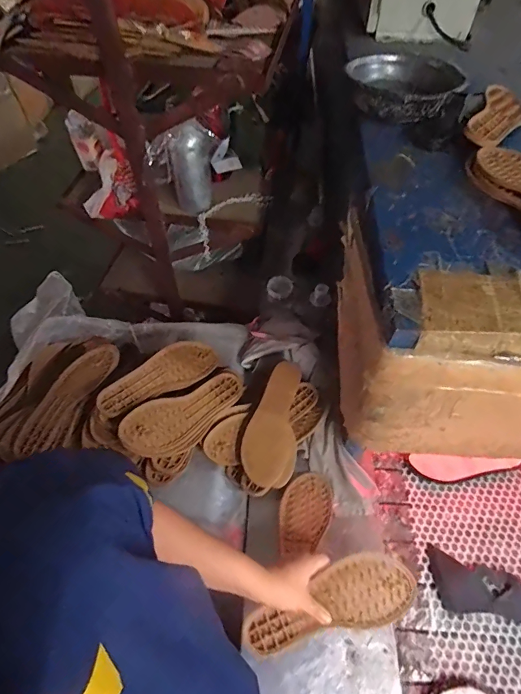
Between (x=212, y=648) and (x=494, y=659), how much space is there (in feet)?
2.00

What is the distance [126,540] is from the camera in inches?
8.52

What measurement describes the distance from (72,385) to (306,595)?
0.55 meters

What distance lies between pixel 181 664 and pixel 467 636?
0.62 meters

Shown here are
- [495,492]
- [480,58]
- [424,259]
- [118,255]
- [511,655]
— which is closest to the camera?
[424,259]

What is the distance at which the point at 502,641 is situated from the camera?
0.62m

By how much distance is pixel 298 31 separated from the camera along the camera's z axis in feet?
3.69

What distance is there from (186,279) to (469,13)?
975 millimetres

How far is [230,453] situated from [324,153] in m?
1.03

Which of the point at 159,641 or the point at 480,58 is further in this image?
the point at 480,58

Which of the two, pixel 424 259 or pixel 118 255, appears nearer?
pixel 424 259

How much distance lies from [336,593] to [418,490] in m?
0.30

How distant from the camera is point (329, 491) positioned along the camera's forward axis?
726 mm

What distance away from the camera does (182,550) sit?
0.53m

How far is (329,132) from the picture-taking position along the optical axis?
1.23 meters

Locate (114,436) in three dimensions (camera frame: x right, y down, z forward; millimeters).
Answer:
(-247, 152, 670)

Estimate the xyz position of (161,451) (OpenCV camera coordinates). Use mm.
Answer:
(-170, 179, 679)

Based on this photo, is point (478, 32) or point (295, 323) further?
point (478, 32)

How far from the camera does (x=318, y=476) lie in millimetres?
742

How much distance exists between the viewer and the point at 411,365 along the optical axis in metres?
0.49

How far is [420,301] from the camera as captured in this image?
0.48 metres

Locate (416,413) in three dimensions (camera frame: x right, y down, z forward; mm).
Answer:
(229, 99, 582)

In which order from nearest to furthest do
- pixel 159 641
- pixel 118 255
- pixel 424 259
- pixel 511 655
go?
1. pixel 159 641
2. pixel 424 259
3. pixel 511 655
4. pixel 118 255
